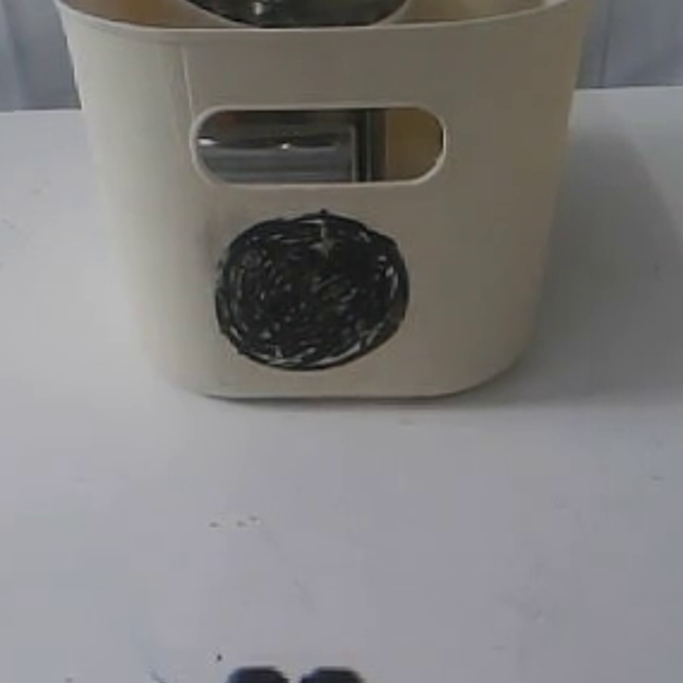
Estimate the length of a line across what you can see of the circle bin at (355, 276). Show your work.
Physical span ≈ 15.7 cm
Edges: (94, 158), (561, 158)
Span in the image = 561 − 94 = 467 px
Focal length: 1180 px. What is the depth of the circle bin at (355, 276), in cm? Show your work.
Depth = focal length × physical span / span in the image = 1180 × 15.7 / 467 = 39.7 cm
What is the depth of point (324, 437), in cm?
42.6
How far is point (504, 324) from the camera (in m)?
0.431
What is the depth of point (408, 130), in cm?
39.0
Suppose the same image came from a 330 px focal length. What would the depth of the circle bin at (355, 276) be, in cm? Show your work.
Depth = focal length × physical span / span in the image = 330 × 15.7 / 467 = 11.1 cm
